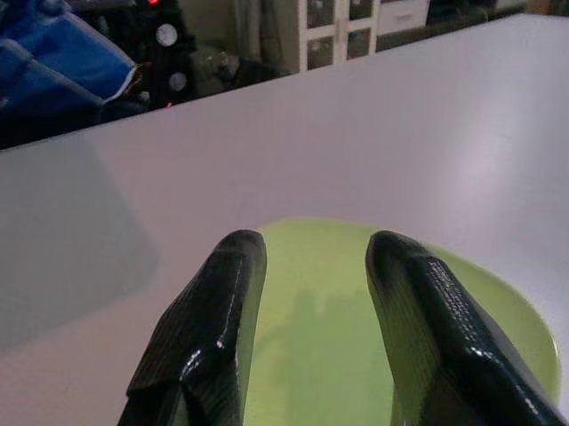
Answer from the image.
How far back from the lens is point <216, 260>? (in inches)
Approximately 3.1in.
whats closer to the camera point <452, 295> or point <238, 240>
Point <452, 295>.
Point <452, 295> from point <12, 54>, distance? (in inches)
Approximately 27.2in.
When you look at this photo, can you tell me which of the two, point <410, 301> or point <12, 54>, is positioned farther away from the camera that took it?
Point <12, 54>.
